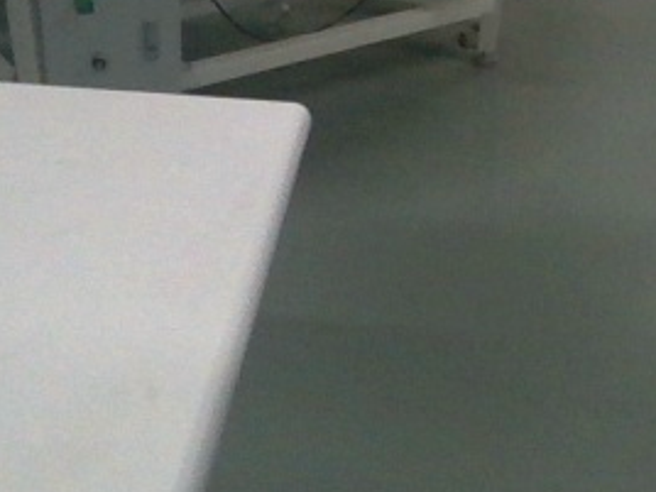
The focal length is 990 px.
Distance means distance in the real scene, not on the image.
Straight-line distance, the spot at pixel (74, 287) to the spot at pixel (194, 402): 10.9 cm.
For the spot at pixel (194, 402) versus the spot at pixel (18, 241), closer to the camera is the spot at pixel (194, 402).
Of the spot at pixel (108, 23) and the spot at pixel (74, 287), the one sitting further away is the spot at pixel (108, 23).
Relative to the spot at pixel (270, 246), the spot at pixel (62, 15) is further back by 116.0 cm.
The depth at the spot at pixel (35, 74) is 177.8 cm.
